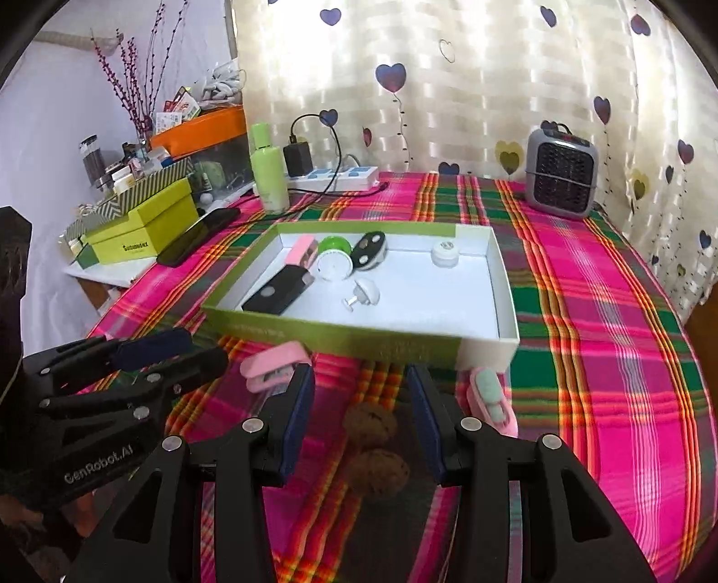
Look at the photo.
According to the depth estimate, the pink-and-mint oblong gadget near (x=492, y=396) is 13.5 centimeters from the camera.
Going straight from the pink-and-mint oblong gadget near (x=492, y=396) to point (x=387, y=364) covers 7.7 centimeters.
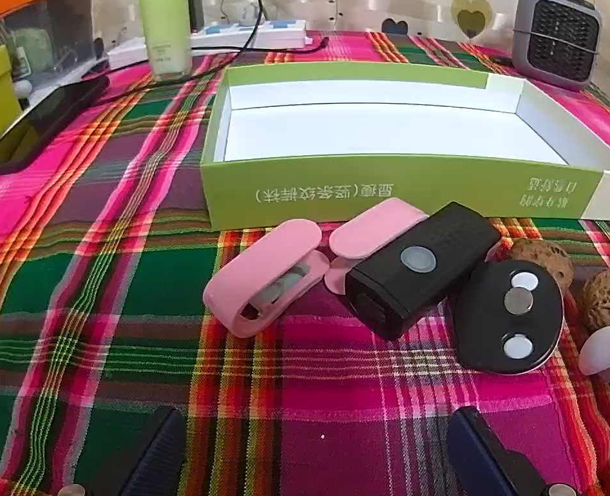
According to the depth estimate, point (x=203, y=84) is 34.5 centimeters from the camera.
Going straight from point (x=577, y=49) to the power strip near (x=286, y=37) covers 36.0 centimeters.
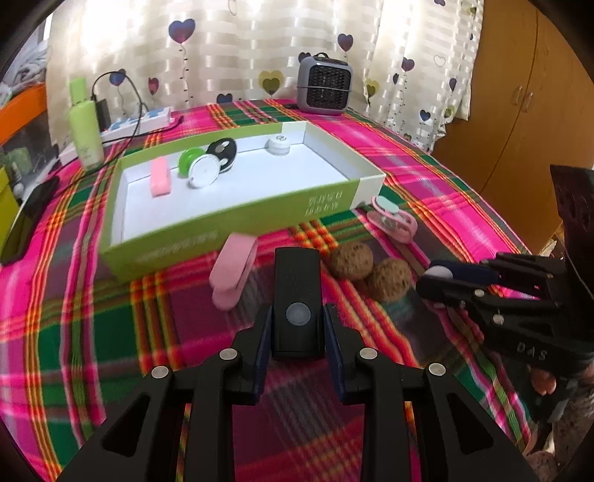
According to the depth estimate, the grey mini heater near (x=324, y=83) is 36.9 centimeters from the camera.
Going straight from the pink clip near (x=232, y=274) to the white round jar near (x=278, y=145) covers 18.7 centimeters.
